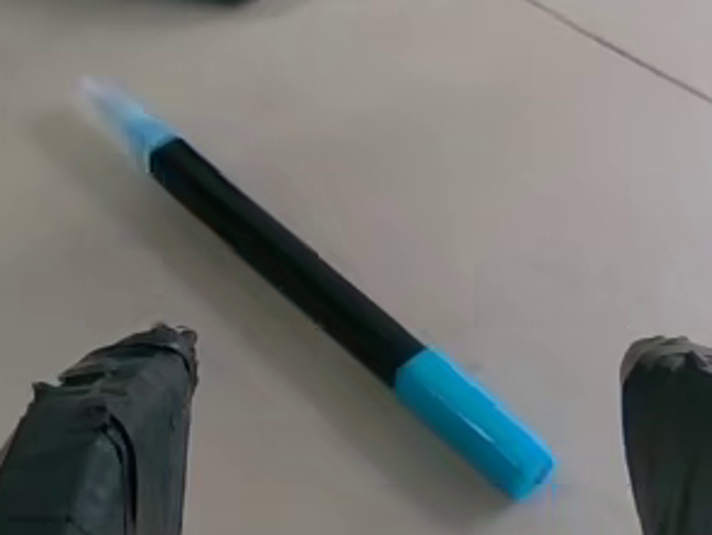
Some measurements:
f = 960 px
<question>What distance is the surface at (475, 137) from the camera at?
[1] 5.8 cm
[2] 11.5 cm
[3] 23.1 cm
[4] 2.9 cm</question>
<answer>[3]</answer>
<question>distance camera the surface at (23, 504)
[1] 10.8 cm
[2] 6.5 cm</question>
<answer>[2]</answer>
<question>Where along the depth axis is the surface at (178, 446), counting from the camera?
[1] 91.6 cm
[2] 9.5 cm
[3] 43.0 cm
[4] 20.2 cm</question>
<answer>[2]</answer>
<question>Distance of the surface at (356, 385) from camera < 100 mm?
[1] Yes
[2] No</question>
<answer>[2]</answer>
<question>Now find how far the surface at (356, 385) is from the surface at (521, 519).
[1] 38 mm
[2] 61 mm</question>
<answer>[1]</answer>
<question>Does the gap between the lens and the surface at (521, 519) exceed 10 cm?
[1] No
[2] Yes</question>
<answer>[2]</answer>
